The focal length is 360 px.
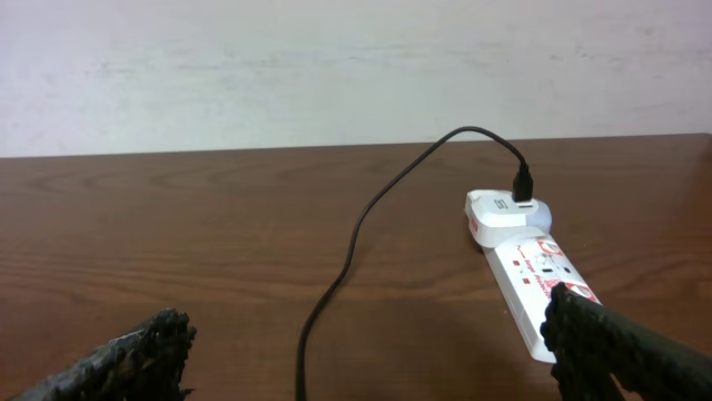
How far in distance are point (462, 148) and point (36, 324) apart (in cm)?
56.8

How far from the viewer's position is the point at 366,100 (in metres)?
0.59

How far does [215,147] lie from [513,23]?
0.52 meters

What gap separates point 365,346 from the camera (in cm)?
28.1

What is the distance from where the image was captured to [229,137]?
0.62m

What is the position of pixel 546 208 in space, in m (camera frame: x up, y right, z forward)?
(-0.009, 0.180, 0.333)

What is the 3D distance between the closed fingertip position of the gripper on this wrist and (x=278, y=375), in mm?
200

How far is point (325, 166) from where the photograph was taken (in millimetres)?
557

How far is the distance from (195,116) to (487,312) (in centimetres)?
53.6

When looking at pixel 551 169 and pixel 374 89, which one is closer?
pixel 551 169

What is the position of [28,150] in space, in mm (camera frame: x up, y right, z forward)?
(87, -587, 646)

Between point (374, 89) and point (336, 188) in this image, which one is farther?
point (374, 89)

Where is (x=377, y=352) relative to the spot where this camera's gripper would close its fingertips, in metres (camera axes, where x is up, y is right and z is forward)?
(-0.083, 0.019, 0.181)

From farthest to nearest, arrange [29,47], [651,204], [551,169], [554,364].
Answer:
[29,47] > [551,169] > [651,204] > [554,364]

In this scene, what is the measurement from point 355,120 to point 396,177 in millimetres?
147

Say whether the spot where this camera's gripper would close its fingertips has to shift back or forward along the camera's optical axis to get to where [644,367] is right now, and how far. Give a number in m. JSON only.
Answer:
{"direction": "back", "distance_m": 0.032}

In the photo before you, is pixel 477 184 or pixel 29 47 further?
pixel 29 47

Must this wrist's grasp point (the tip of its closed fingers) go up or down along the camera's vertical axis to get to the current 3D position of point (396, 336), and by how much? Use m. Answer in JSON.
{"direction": "down", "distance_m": 0.075}

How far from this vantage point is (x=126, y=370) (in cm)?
7.5

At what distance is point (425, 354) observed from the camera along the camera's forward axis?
27.2 cm

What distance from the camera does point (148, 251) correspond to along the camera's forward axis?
0.40 m

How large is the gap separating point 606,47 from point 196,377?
0.67 m

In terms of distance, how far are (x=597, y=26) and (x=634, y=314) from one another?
1.419ft

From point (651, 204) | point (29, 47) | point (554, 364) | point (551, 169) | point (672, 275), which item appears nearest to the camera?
point (554, 364)

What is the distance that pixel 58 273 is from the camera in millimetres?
372

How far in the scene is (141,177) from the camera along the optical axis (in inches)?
21.85

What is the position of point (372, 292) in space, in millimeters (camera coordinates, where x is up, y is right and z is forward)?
(-85, 18, 330)
